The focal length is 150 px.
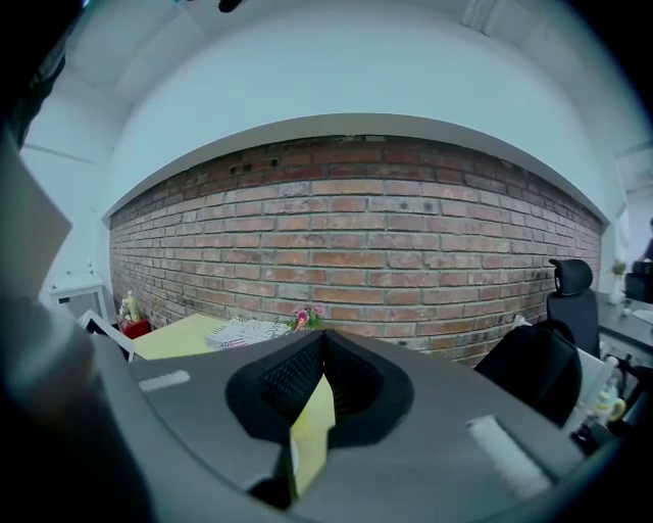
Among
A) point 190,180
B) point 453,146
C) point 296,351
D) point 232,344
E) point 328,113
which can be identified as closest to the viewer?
point 296,351

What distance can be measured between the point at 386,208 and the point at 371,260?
17.0 cm

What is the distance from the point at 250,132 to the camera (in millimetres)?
379

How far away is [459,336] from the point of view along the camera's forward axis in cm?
43.0

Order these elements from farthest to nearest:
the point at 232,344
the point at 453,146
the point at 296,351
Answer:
the point at 453,146
the point at 232,344
the point at 296,351

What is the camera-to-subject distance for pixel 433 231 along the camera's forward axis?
0.436 metres

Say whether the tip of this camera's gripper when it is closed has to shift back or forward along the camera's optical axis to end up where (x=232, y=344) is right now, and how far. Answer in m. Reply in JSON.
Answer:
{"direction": "forward", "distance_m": 0.253}

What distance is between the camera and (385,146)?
43.9cm

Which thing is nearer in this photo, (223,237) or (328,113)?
(328,113)

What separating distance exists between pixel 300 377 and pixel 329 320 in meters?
0.441

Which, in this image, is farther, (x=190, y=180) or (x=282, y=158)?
(x=190, y=180)

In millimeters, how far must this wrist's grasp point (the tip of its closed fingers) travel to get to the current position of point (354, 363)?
40

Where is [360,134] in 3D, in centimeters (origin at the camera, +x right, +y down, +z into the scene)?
(10.8, -39.4, 41.0)

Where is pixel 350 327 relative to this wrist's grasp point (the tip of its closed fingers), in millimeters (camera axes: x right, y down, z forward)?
(86, 178, 378)

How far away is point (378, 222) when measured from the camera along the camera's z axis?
45.9cm

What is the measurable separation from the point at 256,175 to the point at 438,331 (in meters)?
0.868

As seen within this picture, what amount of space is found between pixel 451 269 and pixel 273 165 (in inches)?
28.12

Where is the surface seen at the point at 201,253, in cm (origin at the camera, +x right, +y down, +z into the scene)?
(-54.2, -1.7, 56.2)

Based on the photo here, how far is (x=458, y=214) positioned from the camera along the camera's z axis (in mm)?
418

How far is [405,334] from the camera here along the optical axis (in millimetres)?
460

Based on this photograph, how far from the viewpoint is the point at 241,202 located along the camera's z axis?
0.527 meters

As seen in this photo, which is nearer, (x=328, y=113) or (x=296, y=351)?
(x=296, y=351)

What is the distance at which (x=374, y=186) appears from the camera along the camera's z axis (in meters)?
0.454

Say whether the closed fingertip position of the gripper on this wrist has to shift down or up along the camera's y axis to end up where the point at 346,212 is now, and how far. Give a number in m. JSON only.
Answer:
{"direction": "up", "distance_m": 0.194}

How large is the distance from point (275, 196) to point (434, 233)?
0.542 metres

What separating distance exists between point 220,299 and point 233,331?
0.198 meters

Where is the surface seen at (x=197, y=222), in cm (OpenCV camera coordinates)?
(-57.6, -15.9, 56.2)
